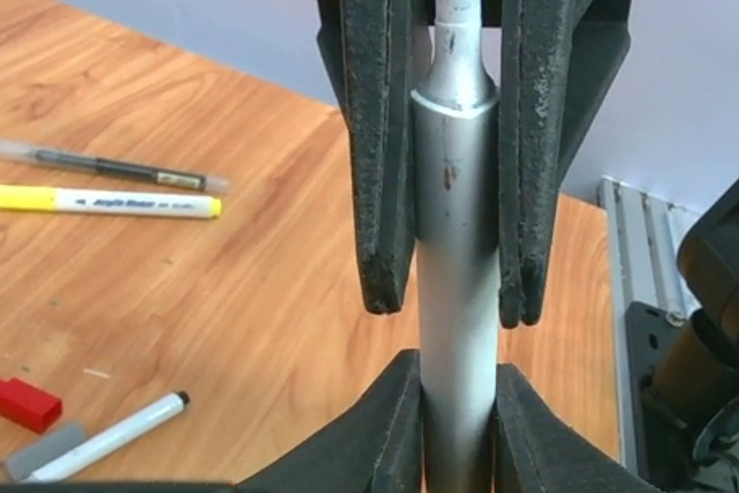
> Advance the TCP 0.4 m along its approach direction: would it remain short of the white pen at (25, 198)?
no
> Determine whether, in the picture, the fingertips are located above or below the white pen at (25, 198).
below
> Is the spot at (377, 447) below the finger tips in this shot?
yes
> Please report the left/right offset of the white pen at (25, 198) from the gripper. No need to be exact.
0.25 m to the left
